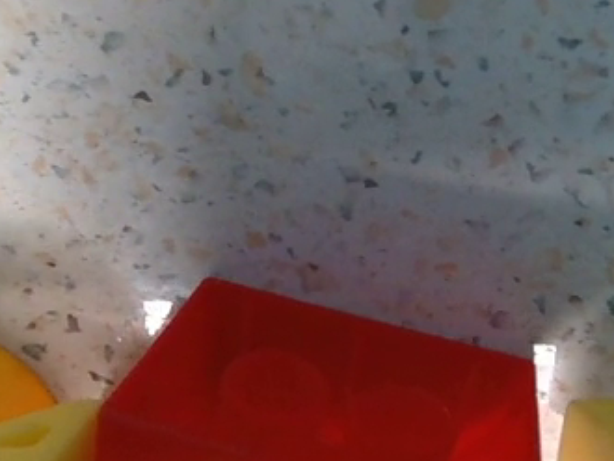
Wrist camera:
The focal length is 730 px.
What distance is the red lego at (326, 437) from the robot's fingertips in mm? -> About 12 mm
